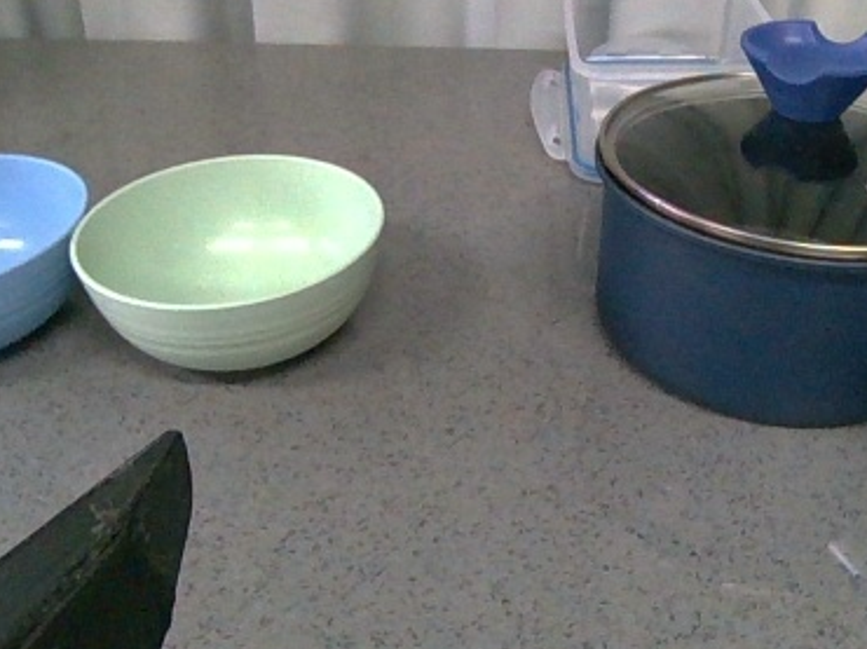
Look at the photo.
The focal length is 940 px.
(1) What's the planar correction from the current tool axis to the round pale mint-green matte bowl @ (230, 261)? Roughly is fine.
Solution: left: 13 cm; down: 17 cm
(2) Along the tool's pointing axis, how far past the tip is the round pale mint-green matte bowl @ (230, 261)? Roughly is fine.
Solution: 32 cm
